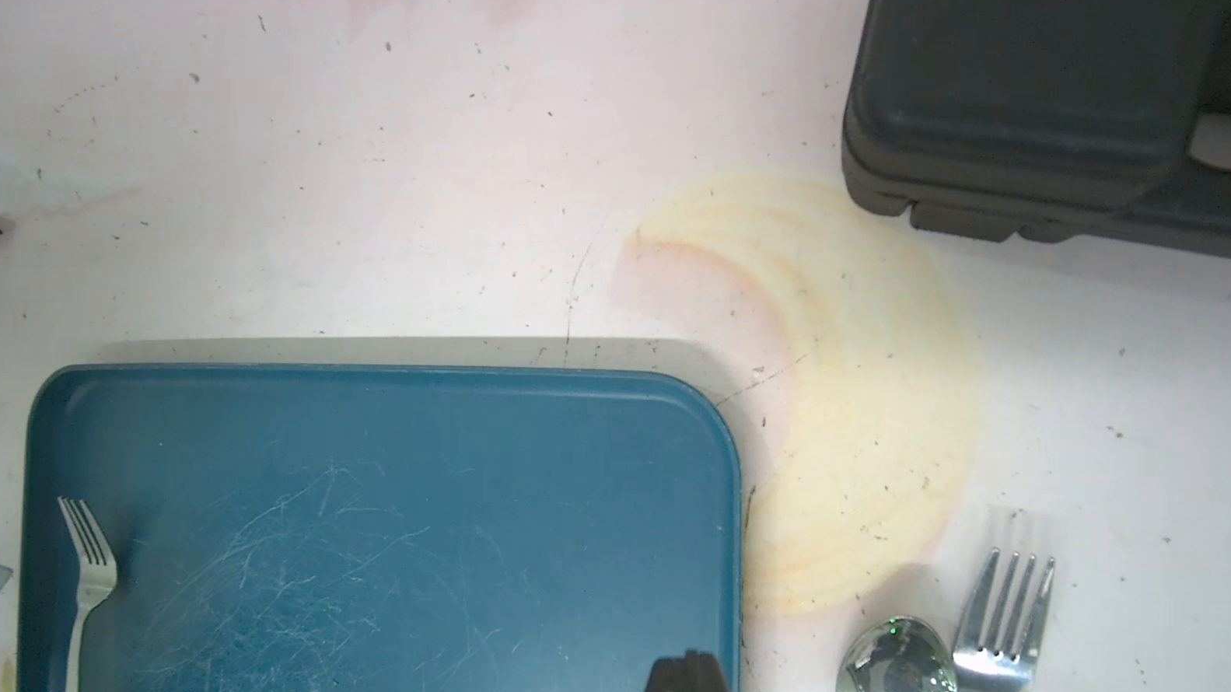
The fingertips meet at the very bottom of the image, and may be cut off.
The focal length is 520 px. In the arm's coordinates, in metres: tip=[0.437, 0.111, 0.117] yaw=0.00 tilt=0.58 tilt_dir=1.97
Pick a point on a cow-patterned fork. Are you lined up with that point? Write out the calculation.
Cow-patterned fork: pixel (999, 641)
Going straight down, the gripper lands at: (749, 557)
Gap right in the picture ≈ 0.081 m
Gap up in the picture ≈ -0.020 m
Picture right, in the arm's axes = (cos(yaw), sin(yaw)) = (cos(0.00), sin(0.00)) = (1.000, 0.000)
Picture up, in the arm's axes = (-sin(yaw), cos(yaw)) = (0.000, 1.000)
Move = gap right * picture right + gap up * picture up = 0.081 * (1.000, 0.000) + (-0.020) * (0.000, 1.000) = (0.081, -0.020) m
Target = tip + move = (0.437, 0.111) + (0.081, -0.020) = (0.518, 0.091) m
Distance to move = sqrt(0.081^2 + (-0.020)^2) = 0.083 m
Lined up (within 0.02 m)? 0.083 >= 0.02, so no
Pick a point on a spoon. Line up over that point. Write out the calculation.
Spoon: pixel (897, 690)
Going straight down, the gripper lands at: (749, 557)
Gap right in the picture ≈ 0.048 m
Gap up in the picture ≈ -0.030 m
Picture right, in the arm's axes = (cos(yaw), sin(yaw)) = (cos(0.00), sin(0.00)) = (1.000, 0.000)
Picture up, in the arm's axes = (-sin(yaw), cos(yaw)) = (0.000, 1.000)
Move = gap right * picture right + gap up * picture up = 0.048 * (1.000, 0.000) + (-0.030) * (0.000, 1.000) = (0.048, -0.030) m
Target = tip + move = (0.437, 0.111) + (0.048, -0.030) = (0.485, 0.081) m
Distance to move = sqrt(0.048^2 + (-0.030)^2) = 0.057 m
Lined up before moving (within 0.02 m)? 0.057 >= 0.02, so no
